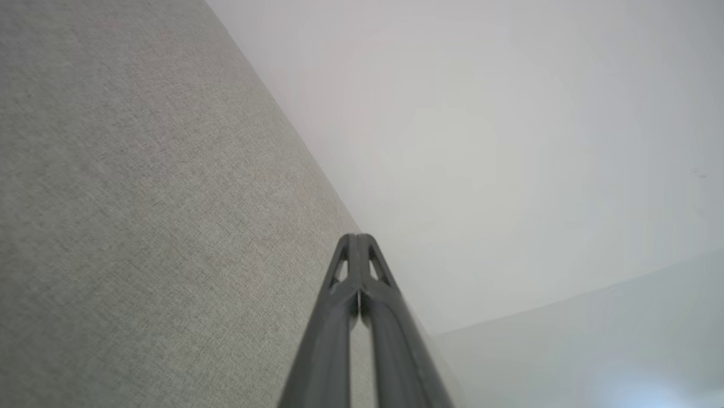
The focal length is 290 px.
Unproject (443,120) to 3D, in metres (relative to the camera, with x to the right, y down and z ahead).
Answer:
(0.153, -0.157, 0.541)

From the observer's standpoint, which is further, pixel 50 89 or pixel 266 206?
pixel 266 206

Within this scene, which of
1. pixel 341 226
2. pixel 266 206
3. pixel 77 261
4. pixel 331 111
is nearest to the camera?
pixel 77 261

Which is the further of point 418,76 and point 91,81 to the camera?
point 418,76

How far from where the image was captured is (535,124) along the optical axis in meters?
0.519

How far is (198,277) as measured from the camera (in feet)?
0.594

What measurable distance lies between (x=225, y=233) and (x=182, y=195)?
40 mm

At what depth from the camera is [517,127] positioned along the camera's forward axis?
0.530 metres

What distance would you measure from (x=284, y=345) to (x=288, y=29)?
0.476 meters

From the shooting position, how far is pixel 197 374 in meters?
0.159

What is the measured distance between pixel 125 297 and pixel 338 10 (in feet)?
1.576

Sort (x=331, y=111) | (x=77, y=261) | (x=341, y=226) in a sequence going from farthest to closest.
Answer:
(x=331, y=111)
(x=341, y=226)
(x=77, y=261)

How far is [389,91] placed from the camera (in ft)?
1.703

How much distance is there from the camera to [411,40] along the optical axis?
0.465 metres

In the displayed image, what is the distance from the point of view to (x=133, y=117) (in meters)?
0.189

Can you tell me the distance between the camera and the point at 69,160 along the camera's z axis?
145mm

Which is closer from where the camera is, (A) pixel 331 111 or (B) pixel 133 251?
(B) pixel 133 251

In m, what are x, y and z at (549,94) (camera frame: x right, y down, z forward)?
(0.318, -0.186, 0.481)

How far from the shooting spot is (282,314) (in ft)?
0.737

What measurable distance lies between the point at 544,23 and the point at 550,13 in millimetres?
15

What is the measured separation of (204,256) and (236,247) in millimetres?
27

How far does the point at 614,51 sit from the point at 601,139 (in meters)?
0.153

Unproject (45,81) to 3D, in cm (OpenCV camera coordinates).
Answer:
(-18.1, -7.0, 14.9)
